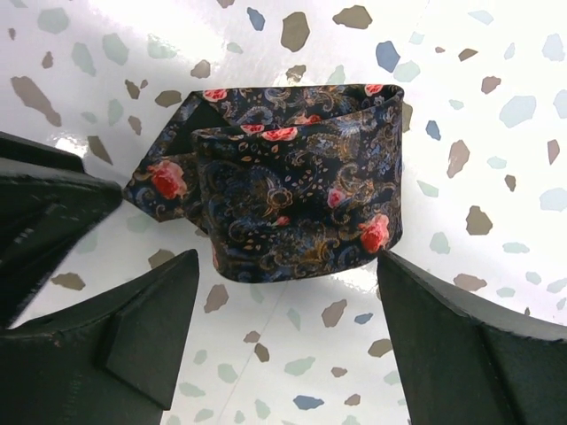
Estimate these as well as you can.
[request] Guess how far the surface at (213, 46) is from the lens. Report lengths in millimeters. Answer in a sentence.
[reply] Along the camera's viewing axis, the surface at (213, 46) is 177 millimeters out.
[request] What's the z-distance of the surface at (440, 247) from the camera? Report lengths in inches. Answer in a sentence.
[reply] The surface at (440, 247) appears at a camera distance of 8.1 inches.
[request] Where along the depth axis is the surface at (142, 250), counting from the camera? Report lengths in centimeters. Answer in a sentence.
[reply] From the lens, the surface at (142, 250) is about 20.1 centimeters away.
